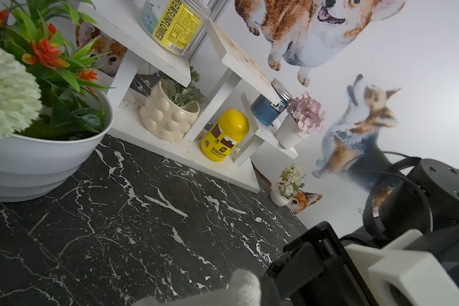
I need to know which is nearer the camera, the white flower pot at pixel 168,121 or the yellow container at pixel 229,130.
the white flower pot
